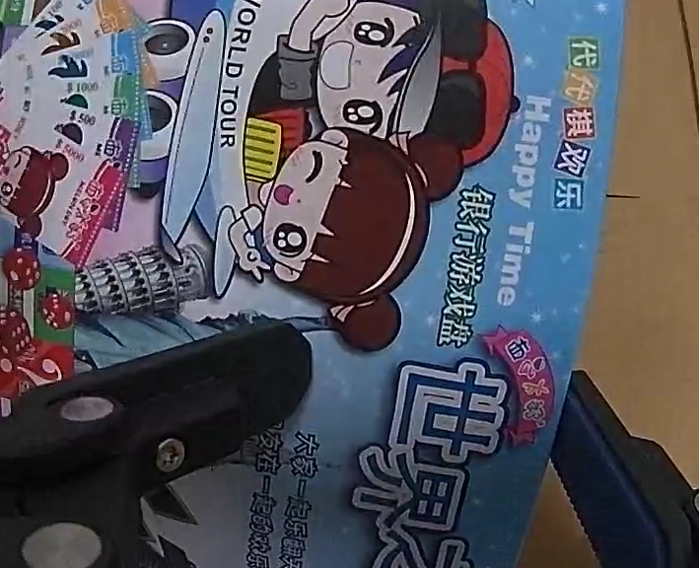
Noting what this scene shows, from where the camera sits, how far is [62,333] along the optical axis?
0.12 metres

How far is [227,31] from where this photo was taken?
10.6cm

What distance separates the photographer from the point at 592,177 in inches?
3.99

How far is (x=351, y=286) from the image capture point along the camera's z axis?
0.11 m

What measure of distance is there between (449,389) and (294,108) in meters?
0.06

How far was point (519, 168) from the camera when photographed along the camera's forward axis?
0.10 metres

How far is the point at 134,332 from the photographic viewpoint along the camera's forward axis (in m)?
0.12

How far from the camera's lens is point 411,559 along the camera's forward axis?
117 millimetres

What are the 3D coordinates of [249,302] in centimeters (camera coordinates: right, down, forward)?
(-1.8, 0.4, 11.4)

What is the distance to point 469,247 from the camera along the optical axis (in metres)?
0.11

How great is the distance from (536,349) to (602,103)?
46 millimetres

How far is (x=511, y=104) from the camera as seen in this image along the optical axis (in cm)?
10.1

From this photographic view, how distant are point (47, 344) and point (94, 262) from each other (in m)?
0.02

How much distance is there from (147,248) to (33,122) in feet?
0.12

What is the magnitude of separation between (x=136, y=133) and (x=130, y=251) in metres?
0.02

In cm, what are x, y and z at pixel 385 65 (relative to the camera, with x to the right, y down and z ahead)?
(0.7, -3.8, 10.3)

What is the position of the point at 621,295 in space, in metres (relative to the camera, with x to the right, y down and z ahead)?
(0.086, 0.005, 0.182)

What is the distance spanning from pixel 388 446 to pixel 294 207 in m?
0.05
